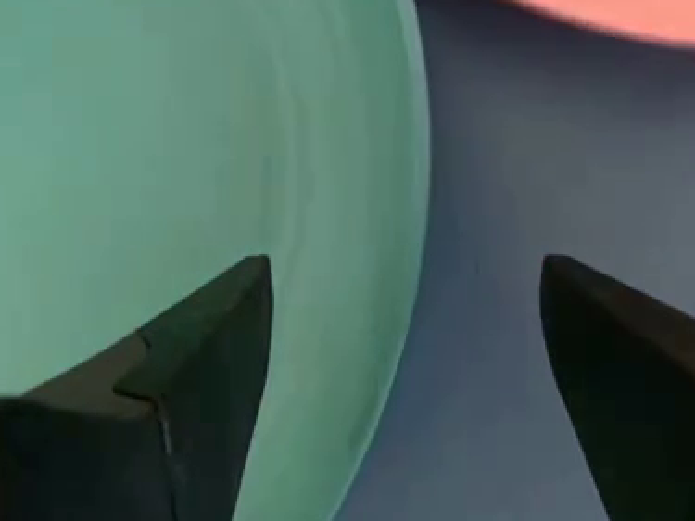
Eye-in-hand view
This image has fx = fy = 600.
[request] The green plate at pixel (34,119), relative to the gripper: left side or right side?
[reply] Left, judging by the image.
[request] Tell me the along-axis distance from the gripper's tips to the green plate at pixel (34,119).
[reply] 0.051 m ahead.
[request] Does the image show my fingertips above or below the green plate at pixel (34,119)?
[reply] In the image, the fingertips are below the green plate at pixel (34,119).
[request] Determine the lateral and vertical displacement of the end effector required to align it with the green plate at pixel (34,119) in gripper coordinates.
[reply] Move 0.089 m to the left and 0.020 m up.
